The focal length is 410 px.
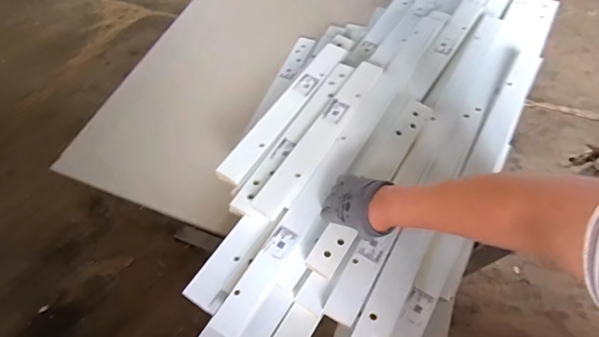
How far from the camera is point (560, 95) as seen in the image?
1728mm

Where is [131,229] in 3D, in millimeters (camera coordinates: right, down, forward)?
(-613, 224, 1490)

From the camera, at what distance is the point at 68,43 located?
87.18 inches

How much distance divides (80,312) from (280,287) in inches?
41.44

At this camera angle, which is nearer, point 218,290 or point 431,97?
point 218,290

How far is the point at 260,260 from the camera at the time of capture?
669 millimetres

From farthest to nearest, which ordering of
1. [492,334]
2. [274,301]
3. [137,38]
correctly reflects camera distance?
[137,38]
[492,334]
[274,301]

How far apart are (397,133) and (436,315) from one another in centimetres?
33.7

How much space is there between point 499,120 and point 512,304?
2.469ft

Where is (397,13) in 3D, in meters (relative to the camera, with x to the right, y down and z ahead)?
(0.257, -0.406, 1.074)

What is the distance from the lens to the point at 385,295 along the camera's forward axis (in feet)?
2.08

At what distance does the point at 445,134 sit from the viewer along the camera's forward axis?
0.82 metres

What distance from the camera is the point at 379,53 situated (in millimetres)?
979

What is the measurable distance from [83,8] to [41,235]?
1422mm

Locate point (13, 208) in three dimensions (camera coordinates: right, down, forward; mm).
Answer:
(-1201, 169, 1723)

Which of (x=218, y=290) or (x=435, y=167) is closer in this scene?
(x=218, y=290)

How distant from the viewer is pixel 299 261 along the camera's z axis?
0.68 meters

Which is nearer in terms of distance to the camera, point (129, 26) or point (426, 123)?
point (426, 123)

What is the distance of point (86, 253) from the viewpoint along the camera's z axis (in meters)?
1.47

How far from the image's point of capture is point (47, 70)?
2.09 m

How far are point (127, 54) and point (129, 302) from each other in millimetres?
1304

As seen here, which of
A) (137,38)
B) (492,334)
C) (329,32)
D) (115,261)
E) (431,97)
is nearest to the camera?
(431,97)

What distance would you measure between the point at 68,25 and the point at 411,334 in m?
2.45
